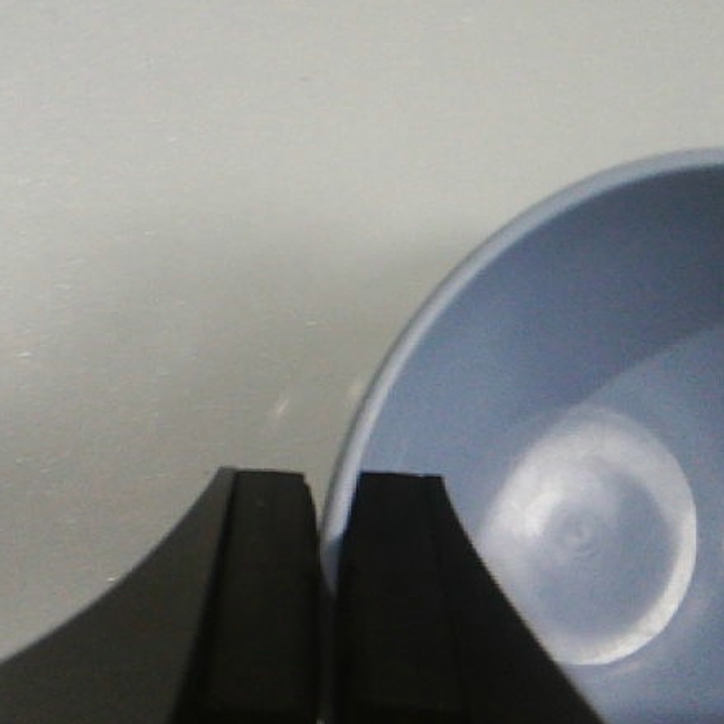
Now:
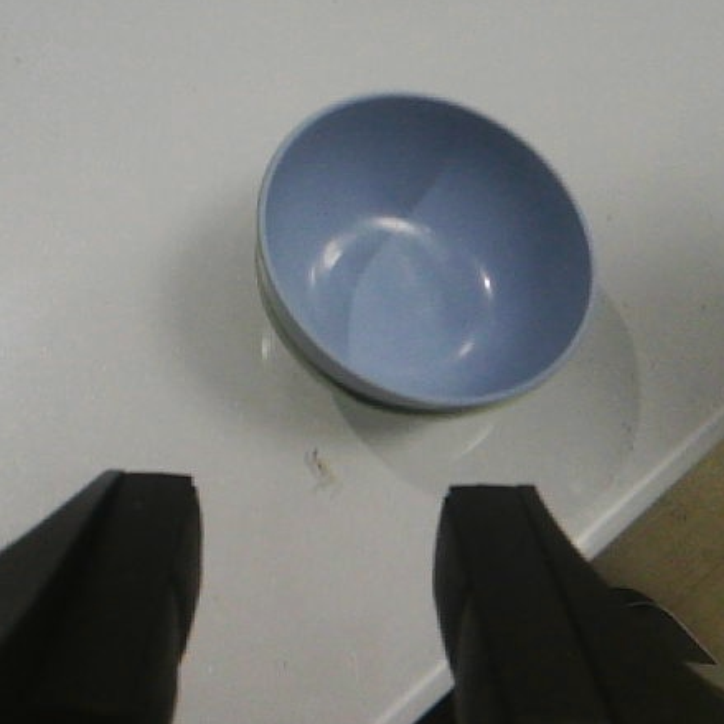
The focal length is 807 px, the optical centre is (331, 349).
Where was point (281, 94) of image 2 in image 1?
[425, 103]
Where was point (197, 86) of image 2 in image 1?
[301, 74]
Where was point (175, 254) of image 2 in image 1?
[250, 352]
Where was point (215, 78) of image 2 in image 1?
[329, 62]
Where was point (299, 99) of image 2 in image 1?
[451, 114]
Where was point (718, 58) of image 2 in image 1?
out of view
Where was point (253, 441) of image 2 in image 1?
hidden
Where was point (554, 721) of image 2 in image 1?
on the gripper
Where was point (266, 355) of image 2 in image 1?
hidden
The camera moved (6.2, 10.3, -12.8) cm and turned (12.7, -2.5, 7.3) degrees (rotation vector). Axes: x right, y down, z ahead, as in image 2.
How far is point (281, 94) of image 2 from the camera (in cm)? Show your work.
Same point in image 1: (425, 103)
Lens distortion: small
With the camera's turn undone = (425, 103) rotated by (-12.7, 2.5, -7.3) degrees = (436, 276)
Parallax in y = 276 − 94 = 182 px
Pixels from centre = 276 − 349 = -73 px
Depth = (focal length × move down − pixels from centre × move ahead) ÷ parallax = (807 × 10.3 − (-73) × (-12.8)) ÷ 182 = (8312.1 − 934.4) ÷ 182 = 7377.7 ÷ 182 = 40.5 cm
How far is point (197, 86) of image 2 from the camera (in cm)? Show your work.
Same point in image 1: (301, 74)
Lens distortion: small
With the camera's turn undone = (301, 74) rotated by (-12.7, 2.5, -7.3) degrees = (315, 266)
Parallax in y = 266 − 86 = 180 px
Pixels from centre = 266 − 349 = -83 px
Depth = (focal length × move down − pixels from centre × move ahead) ÷ parallax = (807 × 10.3 − (-83) × (-12.8)) ÷ 180 = (8312.1 − 1062.4) ÷ 180 = 7249.7 ÷ 180 = 40.3 cm
